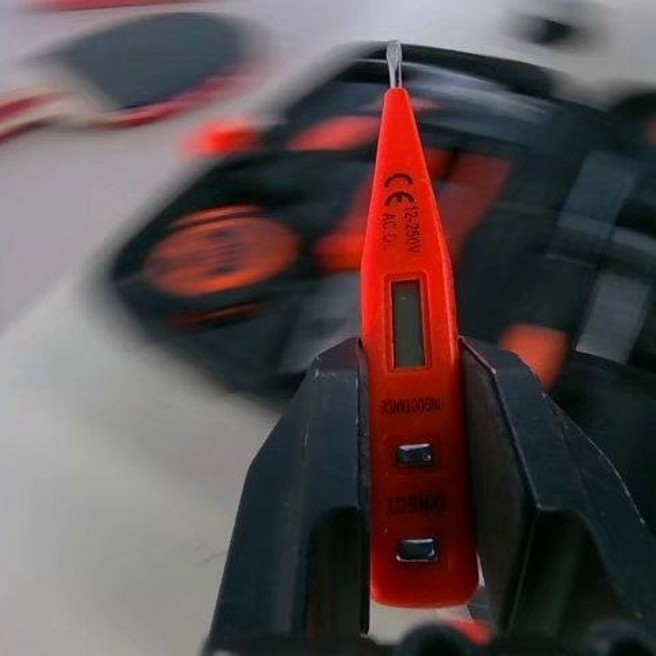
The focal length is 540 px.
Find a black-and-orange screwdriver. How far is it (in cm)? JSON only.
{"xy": [422, 550], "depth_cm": 8.0}
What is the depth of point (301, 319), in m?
0.202
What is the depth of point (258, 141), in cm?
27.2
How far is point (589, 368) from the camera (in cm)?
18.6
